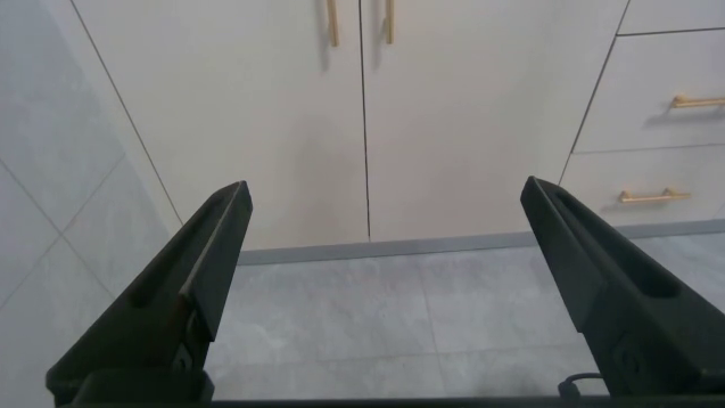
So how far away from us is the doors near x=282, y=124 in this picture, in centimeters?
61.6 centimeters
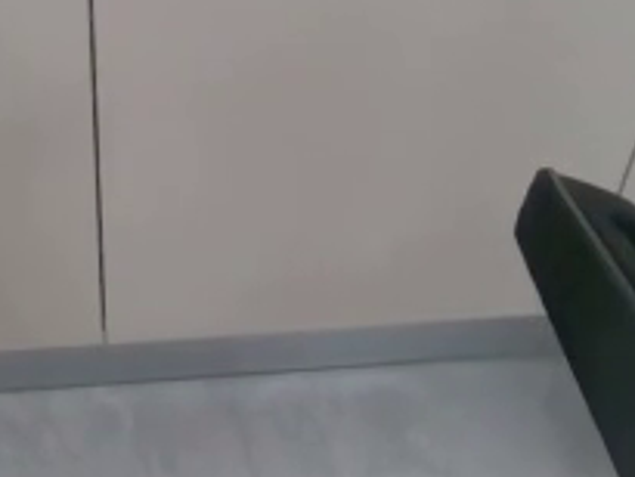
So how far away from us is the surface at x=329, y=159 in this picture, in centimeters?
73.5 centimeters
